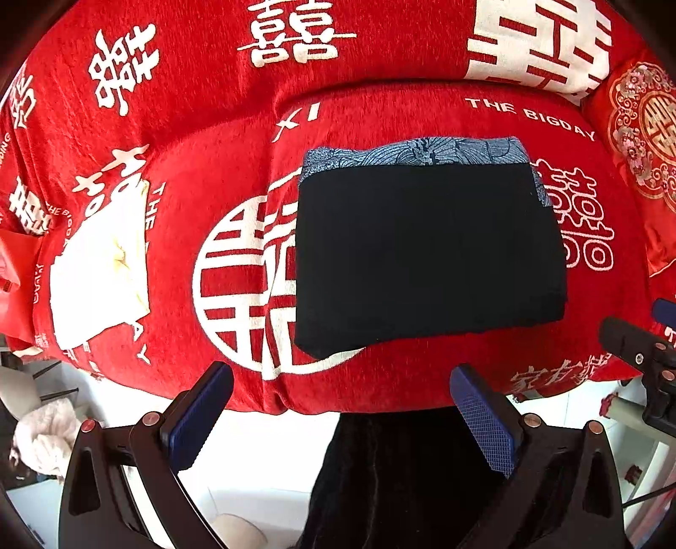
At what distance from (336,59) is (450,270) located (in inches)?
14.13

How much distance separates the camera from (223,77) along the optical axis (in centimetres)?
31.0

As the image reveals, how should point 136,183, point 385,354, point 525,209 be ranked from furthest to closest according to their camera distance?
point 136,183 → point 385,354 → point 525,209

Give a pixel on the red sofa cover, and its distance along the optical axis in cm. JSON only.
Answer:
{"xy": [203, 161], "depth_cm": 39.5}

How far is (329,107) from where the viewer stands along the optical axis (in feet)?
1.228

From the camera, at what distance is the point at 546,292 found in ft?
0.645

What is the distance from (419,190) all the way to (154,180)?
19.90 inches

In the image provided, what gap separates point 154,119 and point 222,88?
0.540ft

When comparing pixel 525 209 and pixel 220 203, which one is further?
pixel 220 203

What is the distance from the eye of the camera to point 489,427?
7.2cm

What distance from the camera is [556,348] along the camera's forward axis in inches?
10.03

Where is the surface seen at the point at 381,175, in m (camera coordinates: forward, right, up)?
(0.232, 0.041, 0.105)

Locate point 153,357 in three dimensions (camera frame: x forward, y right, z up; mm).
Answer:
(350, -313, -124)

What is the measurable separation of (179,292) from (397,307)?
0.318 metres

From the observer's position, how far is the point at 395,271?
22.5 cm

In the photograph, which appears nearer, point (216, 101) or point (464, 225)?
point (464, 225)

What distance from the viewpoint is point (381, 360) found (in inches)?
11.57

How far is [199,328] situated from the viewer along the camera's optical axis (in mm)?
336
